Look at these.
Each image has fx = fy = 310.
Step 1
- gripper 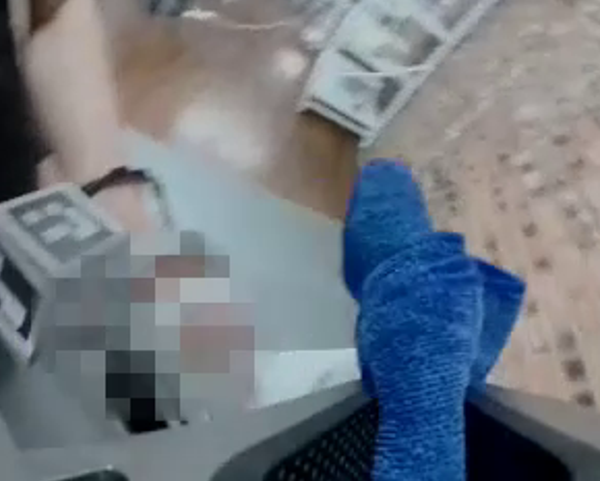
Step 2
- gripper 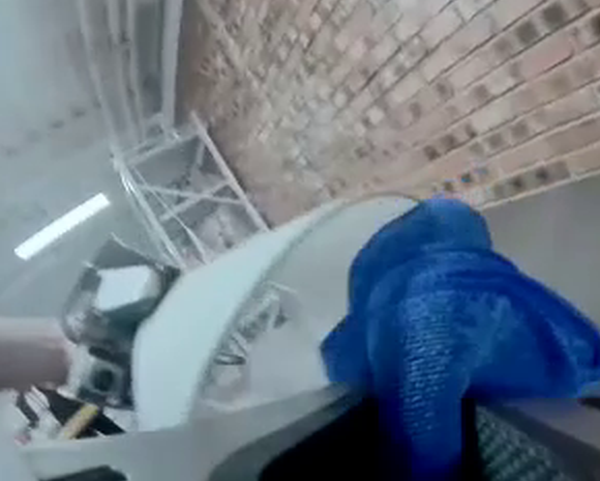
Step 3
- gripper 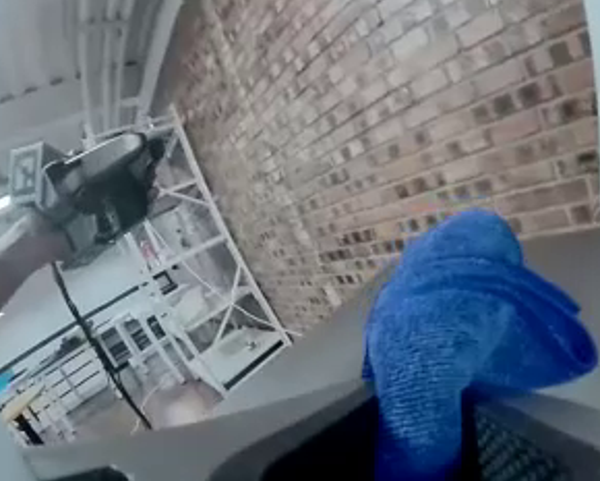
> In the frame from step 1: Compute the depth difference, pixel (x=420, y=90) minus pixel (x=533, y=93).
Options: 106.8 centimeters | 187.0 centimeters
106.8 centimeters
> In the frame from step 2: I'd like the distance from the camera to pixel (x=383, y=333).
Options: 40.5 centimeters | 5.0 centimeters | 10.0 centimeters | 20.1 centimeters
10.0 centimeters
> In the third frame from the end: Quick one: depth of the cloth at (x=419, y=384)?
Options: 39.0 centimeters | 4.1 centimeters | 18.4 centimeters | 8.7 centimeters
8.7 centimeters
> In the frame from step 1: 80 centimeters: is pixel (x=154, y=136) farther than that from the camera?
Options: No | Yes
Yes
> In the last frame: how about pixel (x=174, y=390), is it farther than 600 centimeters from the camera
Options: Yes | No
No
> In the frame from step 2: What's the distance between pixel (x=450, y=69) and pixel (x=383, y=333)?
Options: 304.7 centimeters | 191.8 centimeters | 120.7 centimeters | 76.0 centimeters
76.0 centimeters
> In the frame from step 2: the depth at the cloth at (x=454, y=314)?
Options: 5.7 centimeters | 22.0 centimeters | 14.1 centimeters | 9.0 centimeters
9.0 centimeters
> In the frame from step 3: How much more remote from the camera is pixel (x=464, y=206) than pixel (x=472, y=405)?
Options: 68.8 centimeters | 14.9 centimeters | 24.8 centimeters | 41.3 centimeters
68.8 centimeters
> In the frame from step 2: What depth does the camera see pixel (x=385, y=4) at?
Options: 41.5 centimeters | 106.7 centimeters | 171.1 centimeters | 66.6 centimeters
66.6 centimeters
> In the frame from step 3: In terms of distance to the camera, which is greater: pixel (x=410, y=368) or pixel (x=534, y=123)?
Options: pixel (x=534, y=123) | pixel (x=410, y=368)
pixel (x=534, y=123)
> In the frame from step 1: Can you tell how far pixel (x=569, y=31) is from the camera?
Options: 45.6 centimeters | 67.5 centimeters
67.5 centimeters
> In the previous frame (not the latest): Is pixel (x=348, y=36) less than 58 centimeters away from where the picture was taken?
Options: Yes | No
No
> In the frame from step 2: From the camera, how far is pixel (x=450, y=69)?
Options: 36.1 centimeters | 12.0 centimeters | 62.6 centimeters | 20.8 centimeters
62.6 centimeters
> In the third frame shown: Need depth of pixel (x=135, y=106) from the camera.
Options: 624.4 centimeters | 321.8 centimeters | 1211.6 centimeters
321.8 centimeters
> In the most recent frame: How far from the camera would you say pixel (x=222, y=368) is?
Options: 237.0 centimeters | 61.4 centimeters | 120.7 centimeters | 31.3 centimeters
237.0 centimeters
